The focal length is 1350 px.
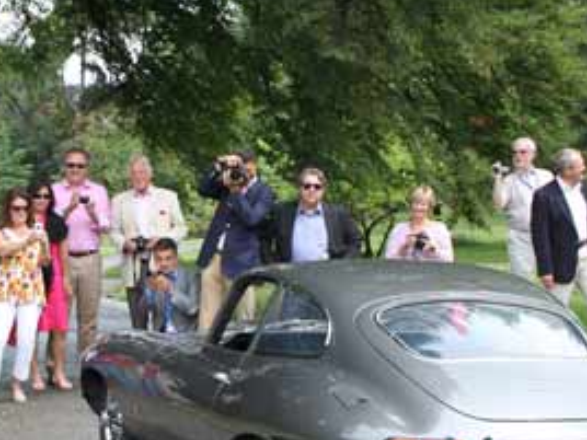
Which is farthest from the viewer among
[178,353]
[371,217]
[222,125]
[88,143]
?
[88,143]

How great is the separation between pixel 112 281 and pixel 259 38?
14798 millimetres

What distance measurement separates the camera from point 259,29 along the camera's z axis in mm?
14647

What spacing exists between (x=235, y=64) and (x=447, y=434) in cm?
1039

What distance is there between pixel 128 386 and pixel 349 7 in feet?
20.9

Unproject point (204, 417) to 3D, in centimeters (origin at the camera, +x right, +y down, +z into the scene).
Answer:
(-47, 105, 715)

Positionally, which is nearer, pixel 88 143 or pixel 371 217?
pixel 371 217

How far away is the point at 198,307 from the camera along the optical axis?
12.4 meters

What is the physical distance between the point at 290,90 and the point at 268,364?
360 inches

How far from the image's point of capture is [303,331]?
266 inches

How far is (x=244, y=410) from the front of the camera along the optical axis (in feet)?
22.0

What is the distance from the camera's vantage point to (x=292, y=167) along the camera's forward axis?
15715mm

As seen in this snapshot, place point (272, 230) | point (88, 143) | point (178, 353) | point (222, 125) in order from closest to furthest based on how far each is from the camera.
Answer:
point (178, 353), point (272, 230), point (222, 125), point (88, 143)

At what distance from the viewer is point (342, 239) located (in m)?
11.1

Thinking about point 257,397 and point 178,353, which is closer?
point 257,397

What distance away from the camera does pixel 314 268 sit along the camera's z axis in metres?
7.30

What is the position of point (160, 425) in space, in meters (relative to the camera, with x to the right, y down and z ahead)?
(-0.76, 1.18, 7.74)

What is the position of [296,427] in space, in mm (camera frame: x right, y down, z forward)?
(14, 949, 6182)

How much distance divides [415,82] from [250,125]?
6.64 ft

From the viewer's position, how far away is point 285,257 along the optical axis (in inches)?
441

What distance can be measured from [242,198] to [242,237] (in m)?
0.37

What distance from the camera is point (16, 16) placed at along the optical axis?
16967 mm

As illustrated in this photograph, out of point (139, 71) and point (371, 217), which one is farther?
point (371, 217)
